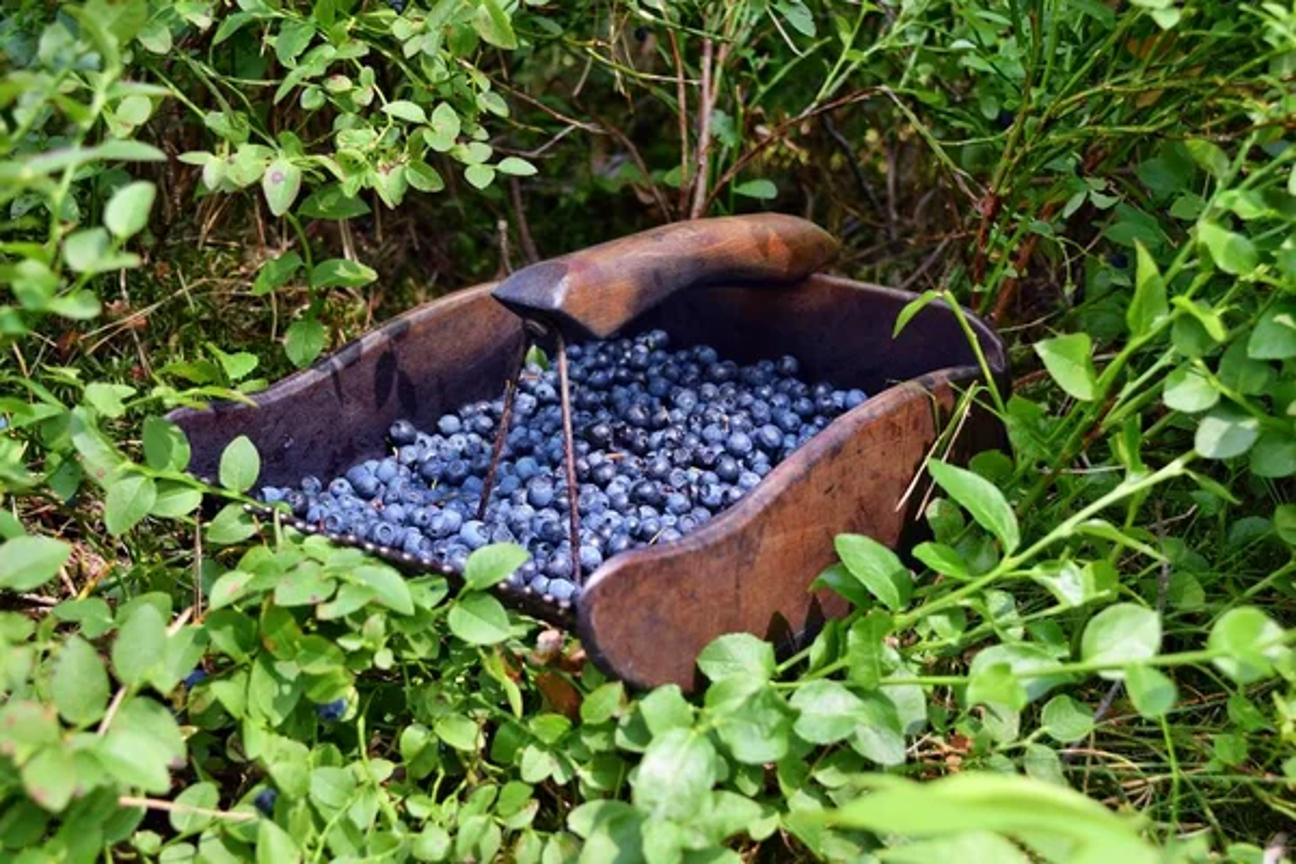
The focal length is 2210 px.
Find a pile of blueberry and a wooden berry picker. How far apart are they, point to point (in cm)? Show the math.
Pile of blueberry: at (621, 452), depth ≈ 67.8 cm
Wooden berry picker: at (633, 435), depth ≈ 67.7 cm
Offset in the image plane ≈ 0.7 cm
Depth offset = 67.8 − 67.7 = 0.1 cm
Distance = √(offset in the image plane² + depth offset²) = √(0.7² + 0.1²) = 0.7 cm
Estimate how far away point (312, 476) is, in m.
0.662
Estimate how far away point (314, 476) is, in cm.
66.3
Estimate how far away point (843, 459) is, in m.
0.611
